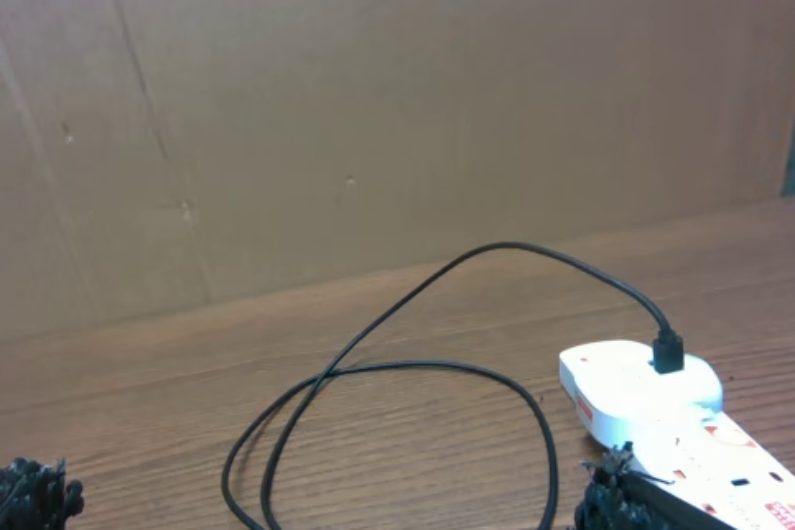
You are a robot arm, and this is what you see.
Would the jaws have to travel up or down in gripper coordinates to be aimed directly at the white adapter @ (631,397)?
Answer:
Down.
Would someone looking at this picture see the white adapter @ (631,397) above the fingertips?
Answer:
Yes.
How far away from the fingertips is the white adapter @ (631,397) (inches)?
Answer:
10.1in.
